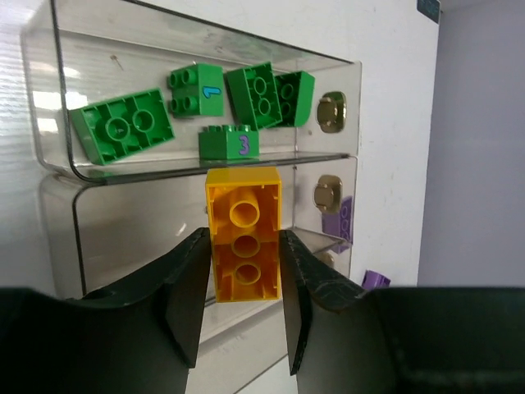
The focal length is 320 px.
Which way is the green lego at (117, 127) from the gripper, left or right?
left
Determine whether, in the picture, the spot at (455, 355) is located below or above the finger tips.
below
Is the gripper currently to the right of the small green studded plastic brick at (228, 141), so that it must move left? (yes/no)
yes
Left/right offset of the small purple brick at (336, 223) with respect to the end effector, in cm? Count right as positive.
+8.1
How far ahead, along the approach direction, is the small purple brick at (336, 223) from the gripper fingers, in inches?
3.7
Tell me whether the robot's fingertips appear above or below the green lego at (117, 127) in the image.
below
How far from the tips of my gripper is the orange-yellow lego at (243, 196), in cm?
2.5
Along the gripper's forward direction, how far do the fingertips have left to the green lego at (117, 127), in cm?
6.4
